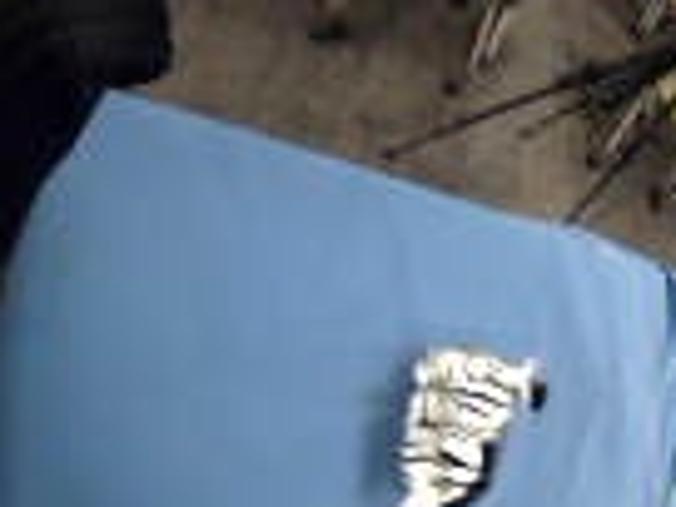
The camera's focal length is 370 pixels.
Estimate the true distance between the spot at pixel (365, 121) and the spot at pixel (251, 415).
~1.12 m
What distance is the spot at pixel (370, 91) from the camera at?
~1.30 m
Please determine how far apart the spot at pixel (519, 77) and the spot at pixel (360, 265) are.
~1.58 m
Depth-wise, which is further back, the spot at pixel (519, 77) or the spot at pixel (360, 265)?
the spot at pixel (519, 77)
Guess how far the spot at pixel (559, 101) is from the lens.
~1.50 m
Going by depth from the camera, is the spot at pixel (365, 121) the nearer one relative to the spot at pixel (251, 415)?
no
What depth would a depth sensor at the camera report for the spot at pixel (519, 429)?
~0.36 m
